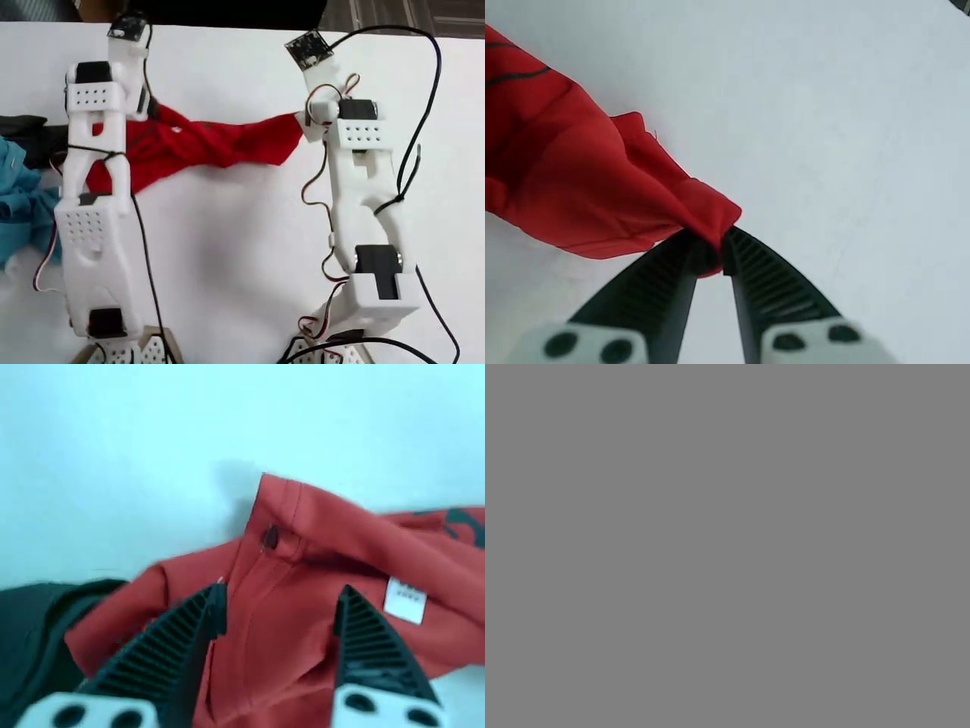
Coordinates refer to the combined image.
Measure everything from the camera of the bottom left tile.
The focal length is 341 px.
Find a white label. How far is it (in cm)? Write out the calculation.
Position in the image: (401, 599)
Edge pixels: (386, 594), (424, 608)
Size in pixels = √((424 − 386)² + (608 − 594)²) = 40 px
Real size ≈ 1.9 cm
Distance from the camera = focal length × real size ÷ size in pixels = 341 × 1.9 ÷ 40 = 16.2 cm
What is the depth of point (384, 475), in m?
0.177
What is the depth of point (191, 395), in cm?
18.2
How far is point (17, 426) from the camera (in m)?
0.189
